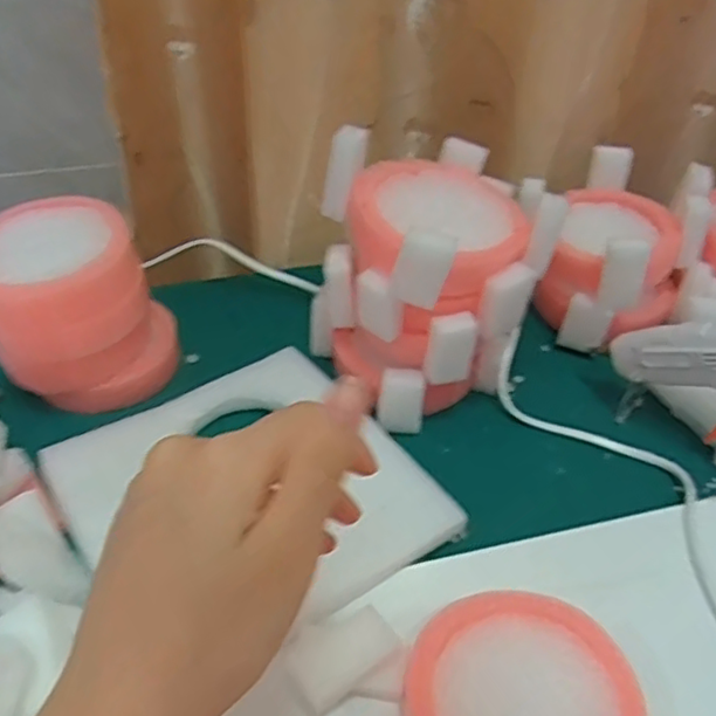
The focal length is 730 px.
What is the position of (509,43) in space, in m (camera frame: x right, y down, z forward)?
(0.123, -0.256, 0.595)

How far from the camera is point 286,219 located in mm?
581

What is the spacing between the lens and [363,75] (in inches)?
20.44

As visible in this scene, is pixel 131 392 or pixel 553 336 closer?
pixel 131 392

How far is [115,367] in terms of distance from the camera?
46.5 centimetres

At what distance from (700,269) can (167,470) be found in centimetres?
44.1

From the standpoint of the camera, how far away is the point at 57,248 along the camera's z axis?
425 millimetres

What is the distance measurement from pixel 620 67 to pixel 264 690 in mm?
521

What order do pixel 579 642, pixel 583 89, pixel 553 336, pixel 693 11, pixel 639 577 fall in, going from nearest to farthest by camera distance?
pixel 579 642, pixel 639 577, pixel 553 336, pixel 583 89, pixel 693 11

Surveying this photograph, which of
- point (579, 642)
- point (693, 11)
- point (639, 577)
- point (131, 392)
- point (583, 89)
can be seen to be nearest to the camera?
point (579, 642)

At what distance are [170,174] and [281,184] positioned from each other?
0.406 ft

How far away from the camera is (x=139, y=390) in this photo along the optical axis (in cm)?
48.3

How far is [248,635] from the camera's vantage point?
18.8 cm

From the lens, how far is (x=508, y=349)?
0.483 metres

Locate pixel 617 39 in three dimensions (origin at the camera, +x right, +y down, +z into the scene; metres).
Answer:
(0.200, -0.246, 0.563)

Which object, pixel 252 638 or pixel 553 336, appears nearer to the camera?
pixel 252 638

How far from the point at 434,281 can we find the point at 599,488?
0.164 meters

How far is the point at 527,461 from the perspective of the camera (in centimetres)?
45.1

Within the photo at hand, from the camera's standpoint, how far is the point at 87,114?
621 mm

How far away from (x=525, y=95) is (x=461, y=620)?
17.80 inches

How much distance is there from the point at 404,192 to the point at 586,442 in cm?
19.6

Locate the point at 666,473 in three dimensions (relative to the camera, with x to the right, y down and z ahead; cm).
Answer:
(18.8, 7.0, 44.6)

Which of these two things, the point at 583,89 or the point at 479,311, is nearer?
the point at 479,311
